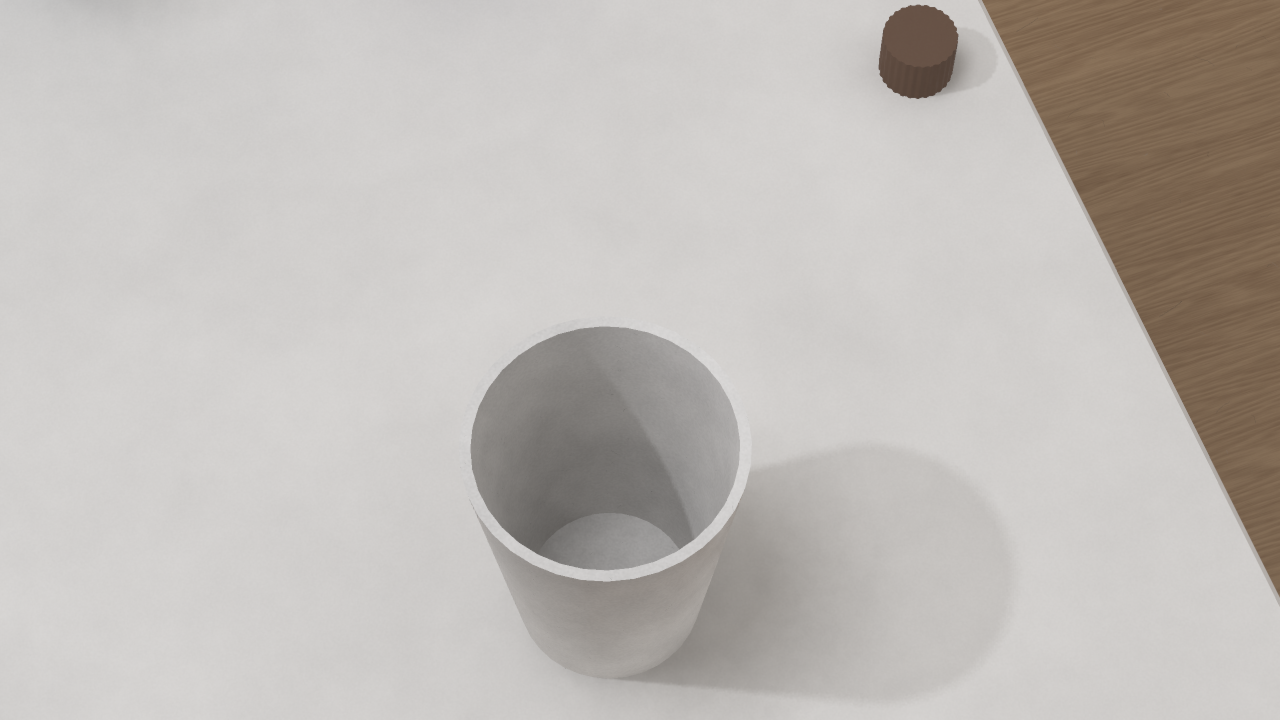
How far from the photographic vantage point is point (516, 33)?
0.880 m

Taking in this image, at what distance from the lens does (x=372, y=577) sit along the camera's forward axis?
2.606 feet

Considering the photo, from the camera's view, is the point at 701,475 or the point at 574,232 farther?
the point at 574,232

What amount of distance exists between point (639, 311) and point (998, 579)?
0.136m

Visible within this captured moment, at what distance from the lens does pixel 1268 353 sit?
1587mm

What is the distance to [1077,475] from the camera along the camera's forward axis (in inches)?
31.85

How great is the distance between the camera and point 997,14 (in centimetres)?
169.4

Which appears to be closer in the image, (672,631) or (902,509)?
(672,631)

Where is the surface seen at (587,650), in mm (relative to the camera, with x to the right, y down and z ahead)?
(-14, 80, 753)

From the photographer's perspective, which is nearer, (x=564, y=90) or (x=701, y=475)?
(x=701, y=475)

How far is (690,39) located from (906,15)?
0.070 m

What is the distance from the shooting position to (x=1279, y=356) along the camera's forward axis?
1586 mm

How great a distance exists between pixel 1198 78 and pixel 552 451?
3.281 feet

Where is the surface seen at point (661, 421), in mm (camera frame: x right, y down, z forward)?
(6, 17, 751)

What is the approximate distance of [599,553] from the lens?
0.793 metres

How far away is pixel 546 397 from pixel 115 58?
0.734 feet

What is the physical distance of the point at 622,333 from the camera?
2.369 feet
